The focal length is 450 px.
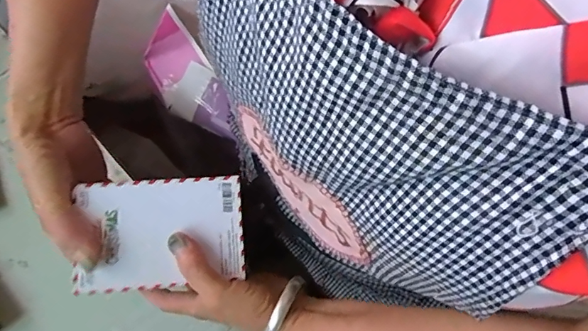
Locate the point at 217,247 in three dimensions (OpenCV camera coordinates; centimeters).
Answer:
(-6.0, 6.4, 35.2)

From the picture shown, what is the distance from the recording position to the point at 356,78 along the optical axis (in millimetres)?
157

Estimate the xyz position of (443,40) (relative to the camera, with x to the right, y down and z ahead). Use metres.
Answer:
(0.049, -0.041, 0.149)

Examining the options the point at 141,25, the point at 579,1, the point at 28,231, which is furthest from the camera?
the point at 141,25

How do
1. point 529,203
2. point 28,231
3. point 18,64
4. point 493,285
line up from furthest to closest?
point 28,231, point 18,64, point 493,285, point 529,203

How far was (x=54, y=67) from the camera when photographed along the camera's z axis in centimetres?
33.4

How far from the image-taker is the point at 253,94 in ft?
0.75

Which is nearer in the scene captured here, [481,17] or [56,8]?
[481,17]

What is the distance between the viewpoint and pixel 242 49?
8.59 inches

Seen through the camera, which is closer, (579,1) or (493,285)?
(579,1)

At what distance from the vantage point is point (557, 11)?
0.420ft

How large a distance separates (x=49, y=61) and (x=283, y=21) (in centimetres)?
23.6

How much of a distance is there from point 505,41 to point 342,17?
0.167ft

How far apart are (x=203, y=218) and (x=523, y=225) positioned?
0.25 m

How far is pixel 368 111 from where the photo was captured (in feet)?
0.54

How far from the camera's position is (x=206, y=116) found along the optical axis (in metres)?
0.73

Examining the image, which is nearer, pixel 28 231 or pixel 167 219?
pixel 167 219

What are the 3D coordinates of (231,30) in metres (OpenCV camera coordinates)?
(-0.030, -0.066, 0.221)

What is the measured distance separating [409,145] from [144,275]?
0.828ft

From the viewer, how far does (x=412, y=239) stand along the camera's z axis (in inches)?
7.43

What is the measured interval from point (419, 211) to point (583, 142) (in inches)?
2.54

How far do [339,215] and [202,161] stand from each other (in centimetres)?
69.4

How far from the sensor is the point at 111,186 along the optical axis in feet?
1.13
